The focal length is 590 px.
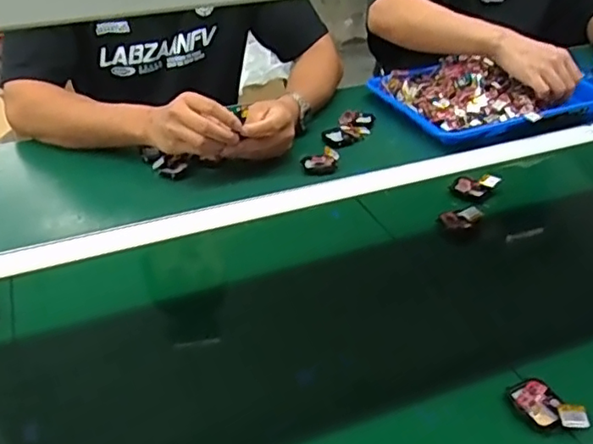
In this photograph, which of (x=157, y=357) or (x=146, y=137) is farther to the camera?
(x=157, y=357)

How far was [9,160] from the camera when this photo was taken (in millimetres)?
891

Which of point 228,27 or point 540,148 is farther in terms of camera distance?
point 228,27

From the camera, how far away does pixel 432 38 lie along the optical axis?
0.961 m

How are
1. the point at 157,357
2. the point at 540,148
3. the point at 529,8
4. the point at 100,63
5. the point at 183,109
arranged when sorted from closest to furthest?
the point at 183,109 → the point at 540,148 → the point at 100,63 → the point at 157,357 → the point at 529,8

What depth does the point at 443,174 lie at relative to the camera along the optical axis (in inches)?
31.56

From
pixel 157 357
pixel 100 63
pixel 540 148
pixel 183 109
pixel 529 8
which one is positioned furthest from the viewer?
pixel 529 8

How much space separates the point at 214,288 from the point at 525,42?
2.350 ft

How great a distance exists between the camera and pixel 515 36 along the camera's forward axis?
2.938 feet

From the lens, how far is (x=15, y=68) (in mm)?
868

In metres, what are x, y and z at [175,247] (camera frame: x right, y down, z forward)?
(-0.234, 0.050, 1.149)

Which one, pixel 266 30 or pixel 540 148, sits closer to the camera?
pixel 540 148

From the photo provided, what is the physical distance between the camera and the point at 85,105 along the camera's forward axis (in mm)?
827

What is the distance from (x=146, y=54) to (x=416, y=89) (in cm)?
45.1

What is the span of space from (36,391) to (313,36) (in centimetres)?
75.4

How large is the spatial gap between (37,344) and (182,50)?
1.783 feet

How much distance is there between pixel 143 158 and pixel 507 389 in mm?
564

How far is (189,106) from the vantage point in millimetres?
741

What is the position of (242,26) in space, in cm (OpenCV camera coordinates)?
(-9.4, -34.1, 103.4)

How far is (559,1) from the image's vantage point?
1.232m

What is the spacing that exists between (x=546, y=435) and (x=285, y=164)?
1.564 ft

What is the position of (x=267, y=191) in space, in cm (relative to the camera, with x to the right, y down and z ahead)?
(-3.9, -4.0, 79.1)

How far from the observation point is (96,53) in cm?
96.3
